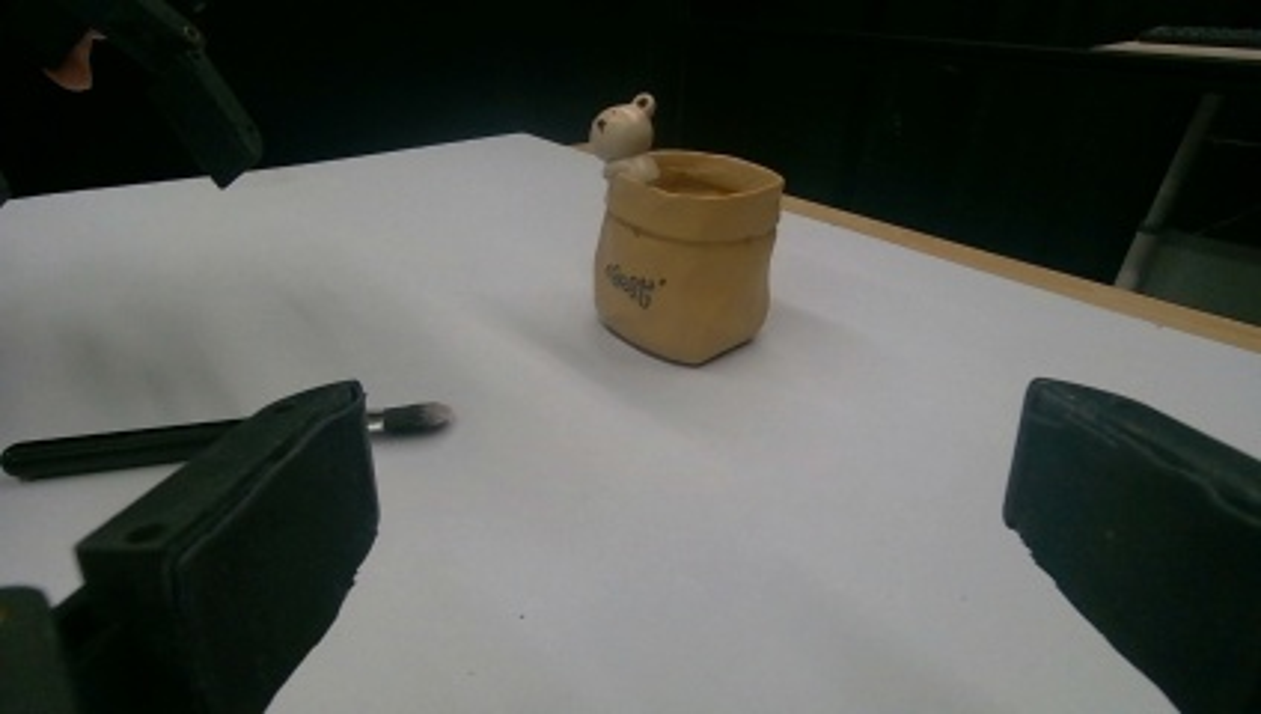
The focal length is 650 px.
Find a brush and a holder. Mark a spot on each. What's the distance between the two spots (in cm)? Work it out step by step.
Brush: at (402, 420), depth ≈ 24.2 cm
Holder: at (685, 254), depth ≈ 26.6 cm
Gap across the image ≈ 12.7 cm
Depth gap = 26.6 − 24.2 = 2.4 cm
Distance = √(gap across the image² + depth gap²) = √(12.7² + 2.4²) = 12.9 cm
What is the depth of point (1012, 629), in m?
0.178
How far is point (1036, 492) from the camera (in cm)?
8.2
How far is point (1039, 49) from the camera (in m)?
0.962
